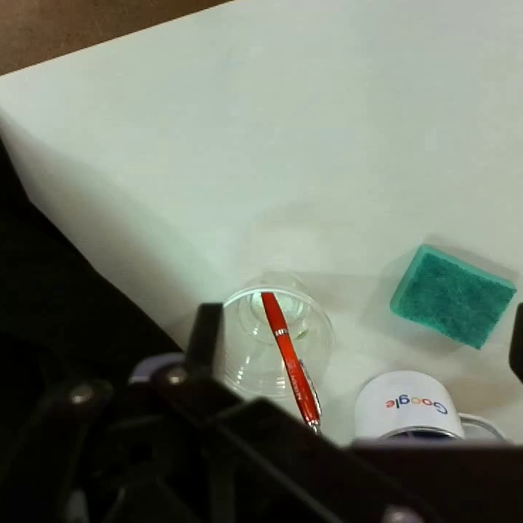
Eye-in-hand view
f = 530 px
### If this image loads line by line from the top down, which of the white mug or the green sponge appears on screen first?
the green sponge

### Suppose a sheet of paper hides the photo's left half. Would most of the white mug be hidden?
no

